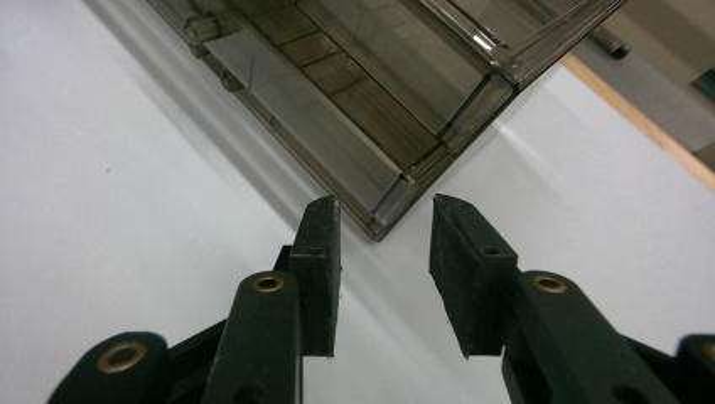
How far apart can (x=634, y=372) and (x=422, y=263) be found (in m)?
0.131

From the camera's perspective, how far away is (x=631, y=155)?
282 millimetres

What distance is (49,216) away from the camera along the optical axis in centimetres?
14.0

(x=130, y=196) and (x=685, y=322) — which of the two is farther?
(x=685, y=322)

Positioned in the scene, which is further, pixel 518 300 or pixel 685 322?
pixel 685 322

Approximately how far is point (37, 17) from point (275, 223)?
6.24 inches

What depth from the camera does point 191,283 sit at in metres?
0.144

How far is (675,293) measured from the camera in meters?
0.225

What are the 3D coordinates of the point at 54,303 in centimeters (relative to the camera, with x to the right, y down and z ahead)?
(-10.6, 3.6, 12.8)

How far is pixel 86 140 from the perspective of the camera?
6.26 inches

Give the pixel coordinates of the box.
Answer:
[380, 93]

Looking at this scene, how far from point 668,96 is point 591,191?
2.038 meters

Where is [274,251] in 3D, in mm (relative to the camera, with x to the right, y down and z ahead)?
(-36, 22, 161)

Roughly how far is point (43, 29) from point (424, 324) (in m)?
0.232

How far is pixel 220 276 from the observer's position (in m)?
0.149

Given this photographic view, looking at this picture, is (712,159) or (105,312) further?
(712,159)

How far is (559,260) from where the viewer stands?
0.684 ft

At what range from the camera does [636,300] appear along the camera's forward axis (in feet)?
0.695
